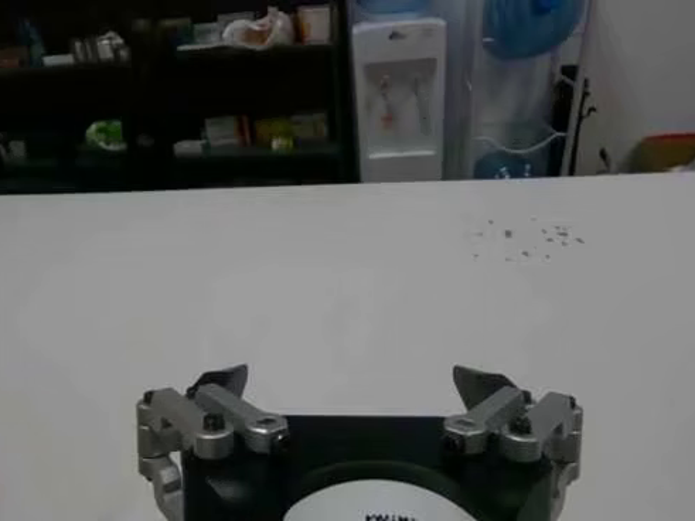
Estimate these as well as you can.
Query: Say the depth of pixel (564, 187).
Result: 59 centimeters
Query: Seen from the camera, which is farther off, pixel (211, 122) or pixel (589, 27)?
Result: Pixel (211, 122)
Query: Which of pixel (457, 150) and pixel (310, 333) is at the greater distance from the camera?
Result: Pixel (457, 150)
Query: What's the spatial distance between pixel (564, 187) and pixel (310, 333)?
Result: 39 centimeters
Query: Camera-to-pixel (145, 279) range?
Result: 49 centimeters
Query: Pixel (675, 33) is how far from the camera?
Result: 175 centimeters
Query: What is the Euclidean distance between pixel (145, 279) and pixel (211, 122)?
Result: 160 centimeters
